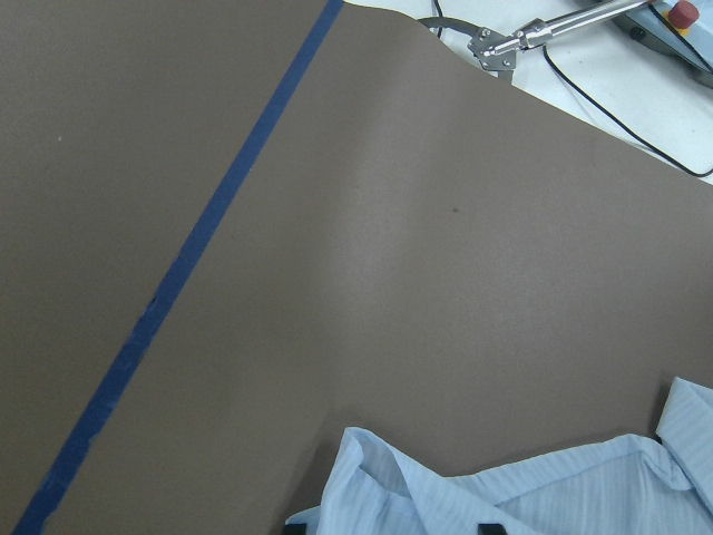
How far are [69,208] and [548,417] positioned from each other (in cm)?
25.9

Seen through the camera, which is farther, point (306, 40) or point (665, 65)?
point (665, 65)

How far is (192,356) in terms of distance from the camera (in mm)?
234

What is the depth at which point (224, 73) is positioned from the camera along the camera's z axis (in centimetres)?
29.7

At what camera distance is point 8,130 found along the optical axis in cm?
25.0

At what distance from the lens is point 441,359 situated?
10.47 inches

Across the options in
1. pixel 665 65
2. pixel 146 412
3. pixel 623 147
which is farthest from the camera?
pixel 665 65

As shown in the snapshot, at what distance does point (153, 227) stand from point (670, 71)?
602mm

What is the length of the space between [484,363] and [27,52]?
289 millimetres

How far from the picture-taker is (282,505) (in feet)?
0.724

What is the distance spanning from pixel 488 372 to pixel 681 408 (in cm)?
11.9

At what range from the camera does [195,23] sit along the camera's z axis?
1.001 ft

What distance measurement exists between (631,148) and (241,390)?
312mm

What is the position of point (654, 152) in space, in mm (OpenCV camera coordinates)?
(304, -121, 529)

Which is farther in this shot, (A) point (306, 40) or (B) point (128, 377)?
(A) point (306, 40)

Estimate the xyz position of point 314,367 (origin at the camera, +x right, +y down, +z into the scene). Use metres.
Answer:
(-0.020, 0.046, 0.247)

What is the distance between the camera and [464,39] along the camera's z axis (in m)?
0.496

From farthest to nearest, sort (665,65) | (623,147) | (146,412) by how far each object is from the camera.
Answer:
(665,65)
(623,147)
(146,412)

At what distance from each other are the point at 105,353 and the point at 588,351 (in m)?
0.249

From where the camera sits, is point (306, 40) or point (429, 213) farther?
point (306, 40)

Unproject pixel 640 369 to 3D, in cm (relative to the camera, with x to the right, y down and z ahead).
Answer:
(16.2, 5.7, 29.6)

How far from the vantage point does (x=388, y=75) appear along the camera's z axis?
0.330m

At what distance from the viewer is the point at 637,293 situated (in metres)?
0.317
